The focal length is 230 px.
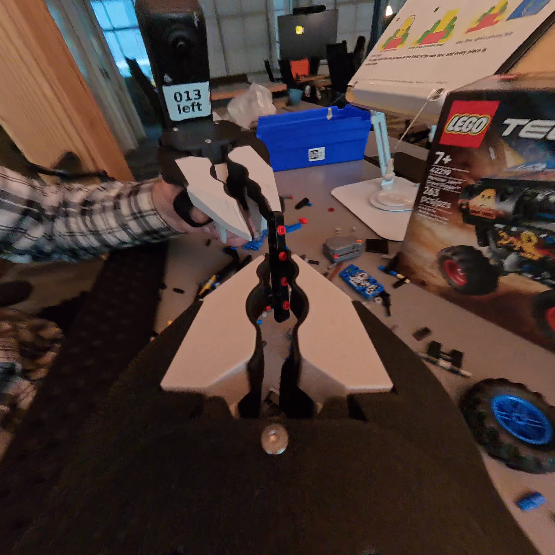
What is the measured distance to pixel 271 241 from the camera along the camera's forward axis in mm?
145

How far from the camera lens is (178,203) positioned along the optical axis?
19.6cm

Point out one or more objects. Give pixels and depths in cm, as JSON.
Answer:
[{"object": "grey table", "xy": [315, 186], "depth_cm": 54.5}, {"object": "printed toy box", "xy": [492, 210], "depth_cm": 19.3}]

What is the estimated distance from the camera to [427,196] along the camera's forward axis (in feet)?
0.74

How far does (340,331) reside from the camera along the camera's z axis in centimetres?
8.0

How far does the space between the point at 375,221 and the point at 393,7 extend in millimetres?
7648

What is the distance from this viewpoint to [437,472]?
4.5cm

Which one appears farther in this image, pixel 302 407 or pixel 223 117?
pixel 223 117

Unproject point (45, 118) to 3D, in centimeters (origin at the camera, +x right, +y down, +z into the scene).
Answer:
(-57.8, -39.4, 57.9)

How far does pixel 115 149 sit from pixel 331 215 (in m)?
0.76

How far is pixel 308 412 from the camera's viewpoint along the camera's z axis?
0.20 m

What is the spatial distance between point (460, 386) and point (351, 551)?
0.736ft

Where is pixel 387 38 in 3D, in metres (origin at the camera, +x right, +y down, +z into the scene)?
(0.180, -0.391, 0.381)

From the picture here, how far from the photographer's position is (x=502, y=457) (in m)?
0.15

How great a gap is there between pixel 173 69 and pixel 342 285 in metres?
0.27

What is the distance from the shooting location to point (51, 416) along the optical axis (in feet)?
0.65
